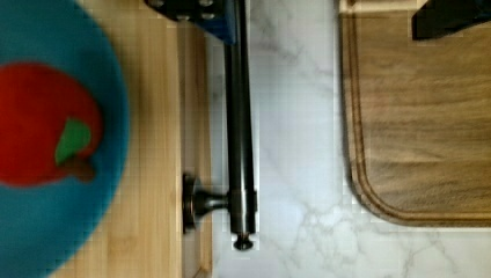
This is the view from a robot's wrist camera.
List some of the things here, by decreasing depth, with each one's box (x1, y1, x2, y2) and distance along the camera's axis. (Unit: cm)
brown wooden cutting board: [340, 8, 491, 226]; 36.0 cm
wooden drawer box: [53, 0, 212, 278]; 26.3 cm
blue plate: [0, 0, 129, 278]; 24.7 cm
red plush apple: [0, 63, 103, 188]; 19.3 cm

